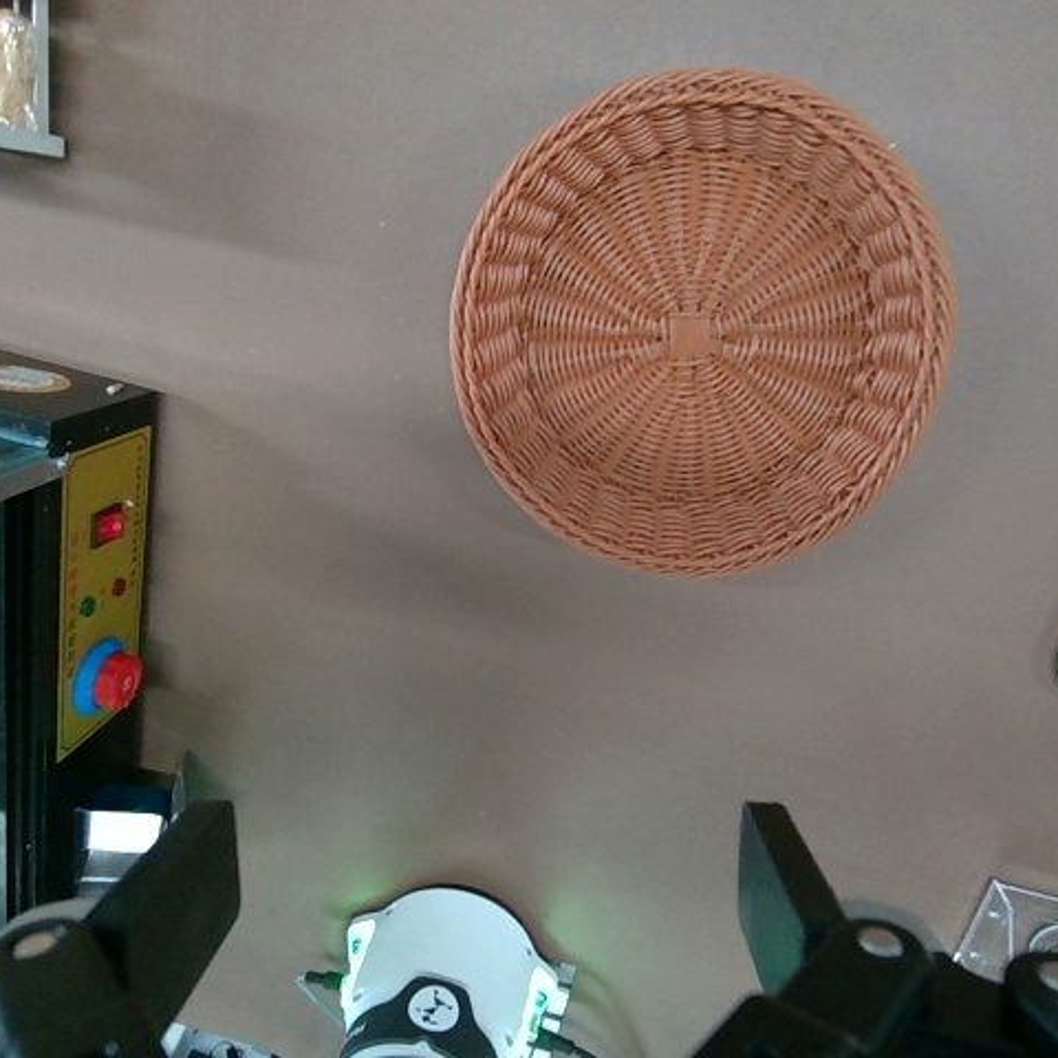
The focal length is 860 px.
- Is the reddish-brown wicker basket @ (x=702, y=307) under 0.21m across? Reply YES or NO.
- NO
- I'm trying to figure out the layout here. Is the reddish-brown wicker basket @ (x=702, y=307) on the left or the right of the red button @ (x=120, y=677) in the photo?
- right
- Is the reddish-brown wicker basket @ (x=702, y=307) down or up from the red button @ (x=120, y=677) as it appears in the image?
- up
